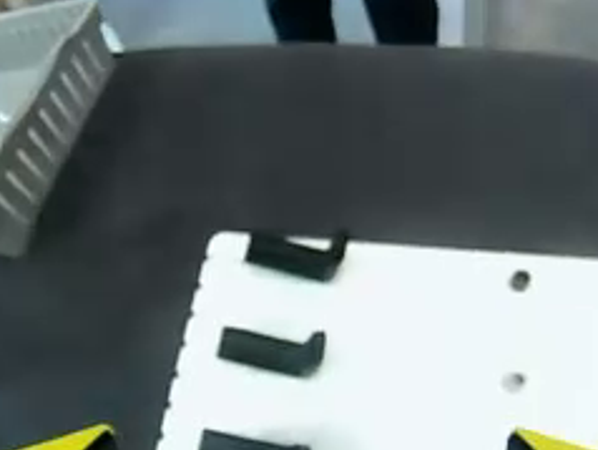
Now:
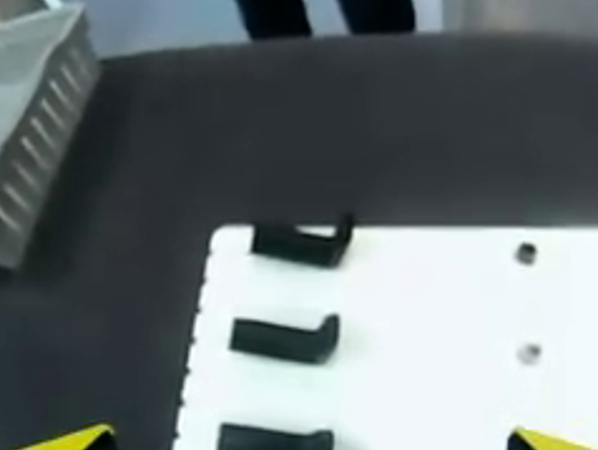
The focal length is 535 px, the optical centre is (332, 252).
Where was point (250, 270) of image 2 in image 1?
[243, 278]
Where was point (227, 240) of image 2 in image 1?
[223, 246]
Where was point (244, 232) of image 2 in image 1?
[241, 240]
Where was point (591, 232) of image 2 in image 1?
[587, 263]
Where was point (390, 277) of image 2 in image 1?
[382, 295]
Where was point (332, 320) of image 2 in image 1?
[319, 336]
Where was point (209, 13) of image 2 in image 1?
[234, 4]
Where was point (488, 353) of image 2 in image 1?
[473, 378]
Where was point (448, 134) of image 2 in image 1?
[452, 152]
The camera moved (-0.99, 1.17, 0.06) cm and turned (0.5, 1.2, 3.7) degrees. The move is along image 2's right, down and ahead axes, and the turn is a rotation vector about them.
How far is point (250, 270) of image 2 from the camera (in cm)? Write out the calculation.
Match in image 1: (243, 278)
Lens distortion: small
Without the rotation = (243, 278) rotated by (-0.5, -1.2, -3.7) degrees = (233, 289)
Disparity in y = 289 - 270 = 19 px
Pixels from centre = 289 - 252 = 37 px
Depth = (focal length · move down - pixels from centre · move ahead) / disparity = (535 · 1.17 - 37 · 0.06) / 19 = (625.95 - 2.22) / 19 = 623.73 / 19 = 32.8 cm
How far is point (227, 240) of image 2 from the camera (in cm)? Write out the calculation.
Match in image 1: (223, 246)
Lens distortion: small
Without the rotation = (223, 246) rotated by (-0.5, -1.2, -3.7) degrees = (211, 258)
Disparity in y = 258 - 240 = 18 px
Pixels from centre = 258 - 252 = 6 px
Depth = (focal length · move down - pixels from centre · move ahead) / disparity = (535 · 1.17 - 6 · 0.06) / 18 = (625.95 - 0.36) / 18 = 625.59 / 18 = 34.8 cm
